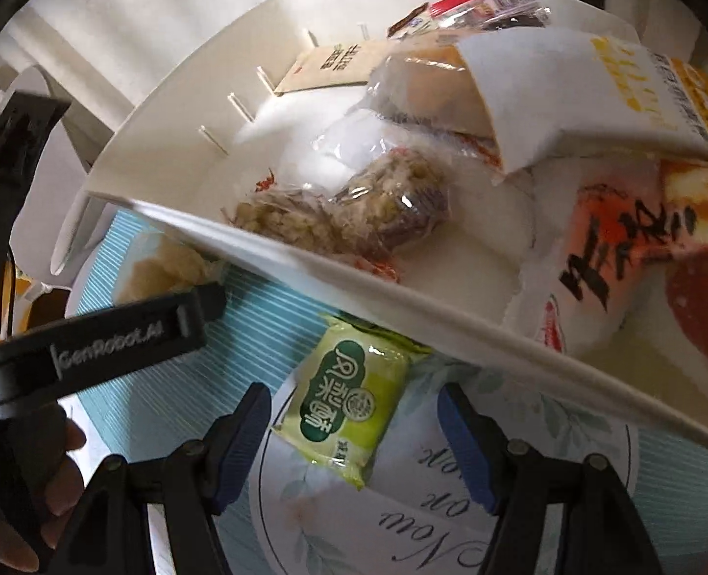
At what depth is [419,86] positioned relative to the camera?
10.7cm

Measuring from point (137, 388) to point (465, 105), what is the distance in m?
0.272

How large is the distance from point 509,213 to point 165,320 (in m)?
0.161

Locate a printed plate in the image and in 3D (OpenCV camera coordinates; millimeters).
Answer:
(451, 535), at (48, 118, 102)

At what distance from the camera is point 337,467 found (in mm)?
118

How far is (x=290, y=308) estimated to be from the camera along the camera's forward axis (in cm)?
16.3

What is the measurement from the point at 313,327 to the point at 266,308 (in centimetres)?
3.3

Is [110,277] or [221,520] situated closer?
[221,520]

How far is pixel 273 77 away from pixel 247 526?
0.349 metres

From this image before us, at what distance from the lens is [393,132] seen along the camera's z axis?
147 millimetres

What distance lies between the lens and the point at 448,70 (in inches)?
3.92

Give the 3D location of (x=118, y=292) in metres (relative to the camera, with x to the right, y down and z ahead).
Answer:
(-0.157, 0.000, 0.155)

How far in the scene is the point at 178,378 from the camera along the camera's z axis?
6.63 inches

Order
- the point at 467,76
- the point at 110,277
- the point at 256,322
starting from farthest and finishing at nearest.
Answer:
the point at 110,277 → the point at 256,322 → the point at 467,76

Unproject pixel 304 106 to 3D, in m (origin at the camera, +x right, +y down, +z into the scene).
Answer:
(-0.042, -0.155, 0.221)

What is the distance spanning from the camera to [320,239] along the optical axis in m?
0.141

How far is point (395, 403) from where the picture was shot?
126mm

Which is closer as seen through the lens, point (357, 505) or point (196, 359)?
point (357, 505)
